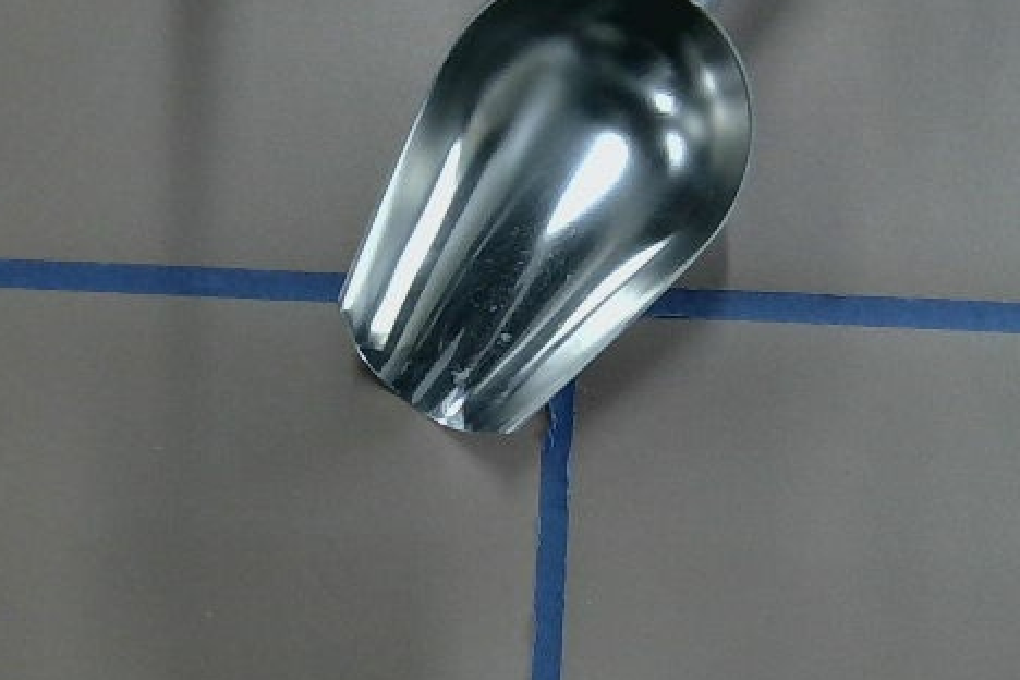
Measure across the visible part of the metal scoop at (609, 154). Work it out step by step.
True span ≈ 9.8 cm
Opposite edges: (439, 69), (730, 215)
Span in pixels = sqrt((730 - 439)^2 + (215 - 69)^2) = 326 px
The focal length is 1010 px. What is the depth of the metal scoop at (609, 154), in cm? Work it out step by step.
Distance from the camera = focal length * true span / span in pixels = 1010 * 9.8 / 326 = 30.4 cm
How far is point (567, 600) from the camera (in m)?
0.33
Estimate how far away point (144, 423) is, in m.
0.34
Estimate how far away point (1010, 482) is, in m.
0.33
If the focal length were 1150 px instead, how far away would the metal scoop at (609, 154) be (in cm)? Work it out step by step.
Distance from the camera = focal length * true span / span in pixels = 1150 * 9.8 / 326 = 34.6 cm
